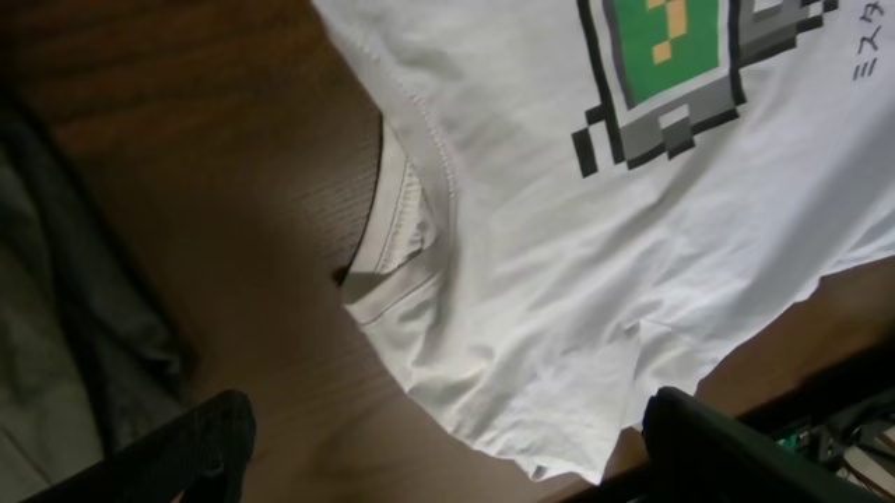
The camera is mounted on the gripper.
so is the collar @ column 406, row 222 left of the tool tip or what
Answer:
yes
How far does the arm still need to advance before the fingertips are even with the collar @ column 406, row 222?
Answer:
Around 14.1 centimeters forward.
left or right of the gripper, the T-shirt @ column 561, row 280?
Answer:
From what I can see, right.
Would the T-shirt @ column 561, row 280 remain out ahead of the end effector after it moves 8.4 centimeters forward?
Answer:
yes
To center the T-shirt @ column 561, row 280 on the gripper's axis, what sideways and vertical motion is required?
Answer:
Move 6.6 centimeters right and 6.2 centimeters down.
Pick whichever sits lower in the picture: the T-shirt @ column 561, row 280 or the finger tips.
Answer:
The finger tips are lower in the picture.
